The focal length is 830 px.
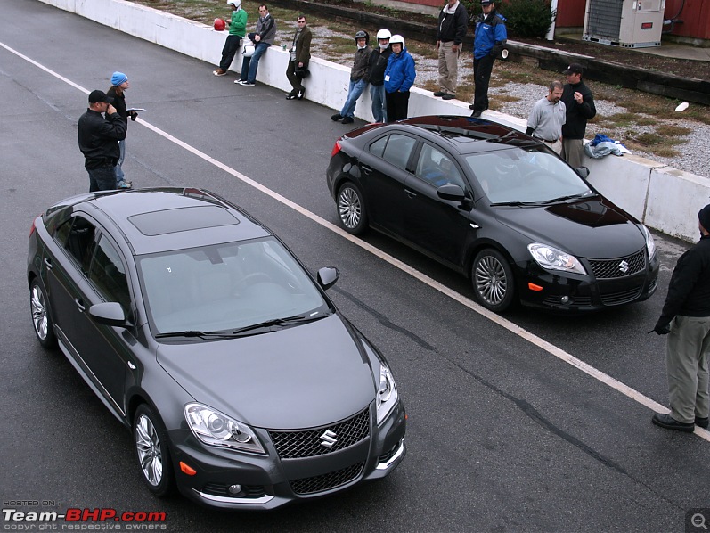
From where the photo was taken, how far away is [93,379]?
6.43m

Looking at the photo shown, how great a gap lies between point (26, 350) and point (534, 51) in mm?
14259

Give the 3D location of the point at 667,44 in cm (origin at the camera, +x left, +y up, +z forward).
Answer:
(-765, 544, 2042)

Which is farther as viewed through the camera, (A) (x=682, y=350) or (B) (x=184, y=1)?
(B) (x=184, y=1)

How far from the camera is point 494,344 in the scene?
8109mm

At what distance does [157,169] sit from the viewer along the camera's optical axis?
43.3 feet

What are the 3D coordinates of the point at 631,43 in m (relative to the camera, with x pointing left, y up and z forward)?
(-6.50, 5.26, 19.65)

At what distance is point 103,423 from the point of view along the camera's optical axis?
21.4 ft

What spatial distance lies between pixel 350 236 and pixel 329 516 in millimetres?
5636

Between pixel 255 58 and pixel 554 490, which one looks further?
pixel 255 58

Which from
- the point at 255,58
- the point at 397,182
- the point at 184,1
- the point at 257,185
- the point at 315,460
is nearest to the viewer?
the point at 315,460

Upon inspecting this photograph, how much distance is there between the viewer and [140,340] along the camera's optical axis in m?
5.77

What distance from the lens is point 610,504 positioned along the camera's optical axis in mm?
5761

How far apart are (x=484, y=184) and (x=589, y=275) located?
1.66 meters

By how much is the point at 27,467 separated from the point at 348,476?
2.38 meters

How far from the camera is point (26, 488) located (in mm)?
5728

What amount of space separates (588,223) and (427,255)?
1887mm

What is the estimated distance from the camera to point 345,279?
31.1 feet

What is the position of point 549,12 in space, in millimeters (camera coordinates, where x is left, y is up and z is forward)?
(-4759, 6233, 20451)

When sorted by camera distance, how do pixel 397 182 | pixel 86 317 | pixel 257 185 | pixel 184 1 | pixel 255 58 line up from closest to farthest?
pixel 86 317, pixel 397 182, pixel 257 185, pixel 255 58, pixel 184 1

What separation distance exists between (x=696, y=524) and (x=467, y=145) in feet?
17.3

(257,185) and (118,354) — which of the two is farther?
(257,185)

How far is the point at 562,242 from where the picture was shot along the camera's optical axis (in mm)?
8468
